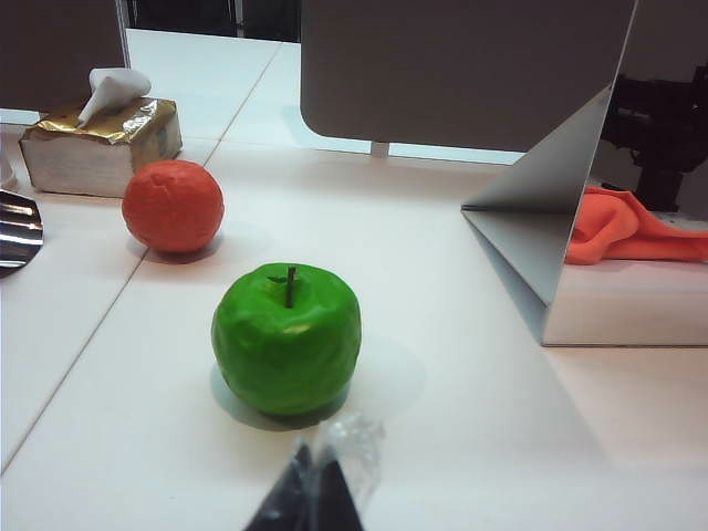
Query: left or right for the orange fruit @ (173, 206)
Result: left
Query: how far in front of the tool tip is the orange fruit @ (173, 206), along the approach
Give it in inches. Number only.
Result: 10.8
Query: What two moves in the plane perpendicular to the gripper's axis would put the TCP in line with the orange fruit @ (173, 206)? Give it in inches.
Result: 5.1 left, 2.3 down
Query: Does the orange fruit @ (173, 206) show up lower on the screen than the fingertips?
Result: no
